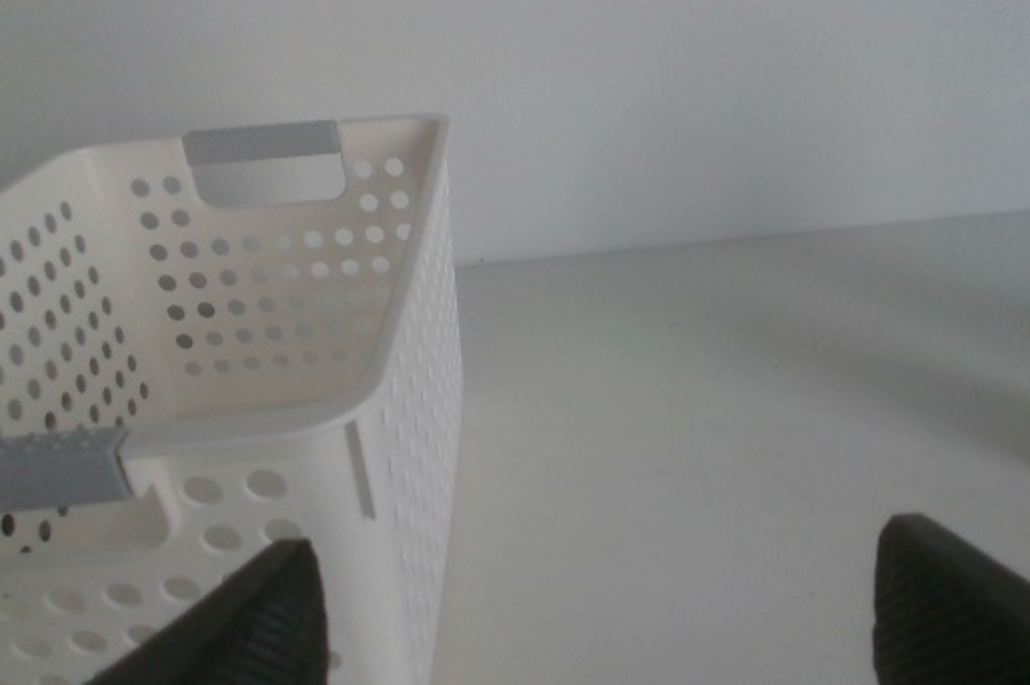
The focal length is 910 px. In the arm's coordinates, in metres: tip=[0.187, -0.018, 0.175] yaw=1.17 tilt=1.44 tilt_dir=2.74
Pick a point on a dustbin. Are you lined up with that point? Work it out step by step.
Dustbin: pixel (241, 381)
Going straight down, the gripper lands: below the picture
Gap right in the picture ≈ -0.191 m
Gap up in the picture ≈ 0.335 m
Picture right, in the arm's axes = (cos(yaw), sin(yaw)) = (cos(1.17), sin(1.17)) = (0.390, 0.921)
Picture up, in the arm's axes = (-sin(yaw), cos(yaw)) = (-0.921, 0.390)
Move = gap right × picture right + gap up × picture up = -0.191 × (0.390, 0.921) + 0.335 × (-0.921, 0.390) = (-0.383, -0.045) m
New position = tip + move = (0.187, -0.018) + (-0.383, -0.045) = (-0.196, -0.063) m
Length of the move = √((-0.383)² + (-0.045)²) = 0.386 m
Lined up (within 0.02 m)? 0.386 ≥ 0.02, so no
